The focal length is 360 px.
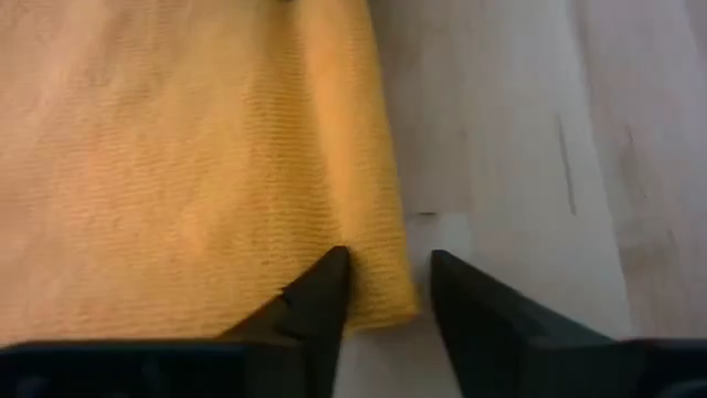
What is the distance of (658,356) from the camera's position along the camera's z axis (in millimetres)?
35

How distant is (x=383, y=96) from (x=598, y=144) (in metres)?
0.057

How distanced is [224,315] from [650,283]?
105 mm

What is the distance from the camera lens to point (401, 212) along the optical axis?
0.090 meters

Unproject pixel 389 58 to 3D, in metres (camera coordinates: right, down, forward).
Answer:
(0.009, -0.040, 0.099)

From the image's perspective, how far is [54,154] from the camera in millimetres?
106

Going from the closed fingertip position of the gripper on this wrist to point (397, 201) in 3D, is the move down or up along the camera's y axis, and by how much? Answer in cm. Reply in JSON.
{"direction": "up", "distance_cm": 1.9}

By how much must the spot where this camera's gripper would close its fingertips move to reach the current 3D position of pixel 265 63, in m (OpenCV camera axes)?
(-0.038, -0.062, 0.000)

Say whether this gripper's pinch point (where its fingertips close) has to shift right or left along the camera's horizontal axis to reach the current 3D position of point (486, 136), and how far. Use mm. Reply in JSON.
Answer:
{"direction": "right", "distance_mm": 24}

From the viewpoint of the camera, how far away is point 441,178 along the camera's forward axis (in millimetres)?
90

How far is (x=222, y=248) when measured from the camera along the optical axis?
0.098 meters

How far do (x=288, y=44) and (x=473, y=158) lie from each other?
0.222 feet

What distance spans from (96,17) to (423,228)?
0.396 ft

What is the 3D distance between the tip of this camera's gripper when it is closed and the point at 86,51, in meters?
0.117

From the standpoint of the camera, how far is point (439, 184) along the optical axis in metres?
0.090

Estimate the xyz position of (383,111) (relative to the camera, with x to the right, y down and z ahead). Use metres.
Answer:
(0.007, -0.024, 0.096)

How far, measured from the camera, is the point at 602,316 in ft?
0.273

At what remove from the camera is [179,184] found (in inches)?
4.12

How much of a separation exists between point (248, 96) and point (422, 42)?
0.053 m

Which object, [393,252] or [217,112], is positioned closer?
[393,252]

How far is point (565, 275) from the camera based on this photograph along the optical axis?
8.5cm

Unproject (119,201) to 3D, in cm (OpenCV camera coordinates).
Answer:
(-6.9, 0.0, 10.4)

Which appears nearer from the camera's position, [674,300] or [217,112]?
[674,300]
